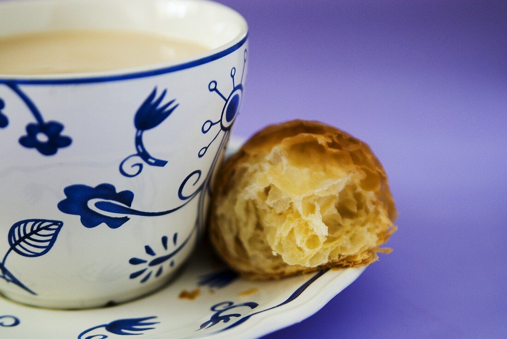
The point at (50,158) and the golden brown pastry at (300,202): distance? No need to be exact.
Roughly 77 millimeters.
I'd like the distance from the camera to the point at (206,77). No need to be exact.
About 249 millimeters from the camera.
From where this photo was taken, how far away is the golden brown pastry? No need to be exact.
Its depth is about 270 millimeters.
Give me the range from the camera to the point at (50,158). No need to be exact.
The camera is 238 millimeters from the point at (50,158).
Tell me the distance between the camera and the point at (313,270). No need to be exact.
Roughly 276 millimeters.
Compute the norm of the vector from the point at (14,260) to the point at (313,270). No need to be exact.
Roughly 90 millimeters in a straight line.
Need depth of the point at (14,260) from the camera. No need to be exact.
It's about 266 millimeters away.
